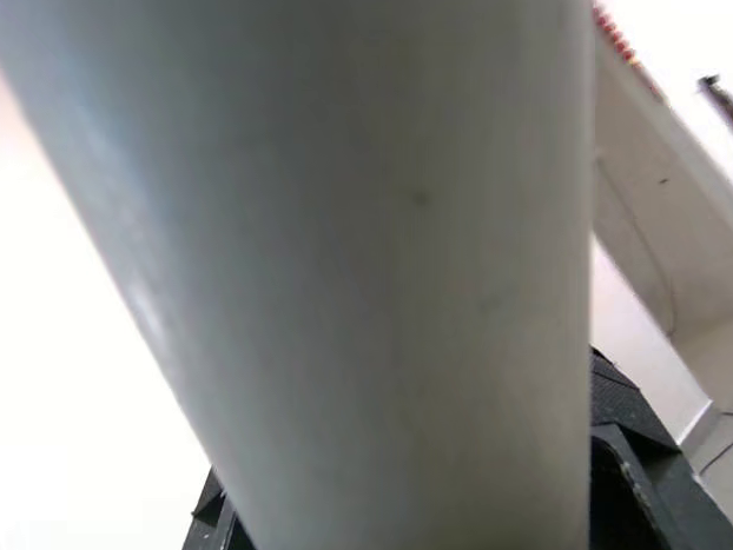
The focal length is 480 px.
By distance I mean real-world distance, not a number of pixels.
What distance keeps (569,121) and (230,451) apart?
5.7cm

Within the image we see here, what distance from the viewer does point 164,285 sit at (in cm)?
5.3

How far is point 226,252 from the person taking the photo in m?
0.047

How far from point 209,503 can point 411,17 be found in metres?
0.070

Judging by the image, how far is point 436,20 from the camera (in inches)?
1.68

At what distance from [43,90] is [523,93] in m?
0.048

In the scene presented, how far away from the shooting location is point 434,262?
0.049 metres

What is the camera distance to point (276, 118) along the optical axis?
0.138 feet

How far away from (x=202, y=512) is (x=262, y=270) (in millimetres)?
46

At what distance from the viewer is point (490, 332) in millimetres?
54

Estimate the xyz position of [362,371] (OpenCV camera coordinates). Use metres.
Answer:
(0.000, 0.011, 0.052)

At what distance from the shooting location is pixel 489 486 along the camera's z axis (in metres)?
0.061

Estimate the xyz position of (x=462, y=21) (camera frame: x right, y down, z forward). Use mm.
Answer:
(9, -23, 43)

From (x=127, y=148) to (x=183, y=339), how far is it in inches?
0.88

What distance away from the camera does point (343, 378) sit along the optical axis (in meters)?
0.053

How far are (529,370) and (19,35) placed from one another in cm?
6.3

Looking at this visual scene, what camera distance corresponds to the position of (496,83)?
0.046 meters

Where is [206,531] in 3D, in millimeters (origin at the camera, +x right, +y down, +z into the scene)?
(-23, 38, 70)
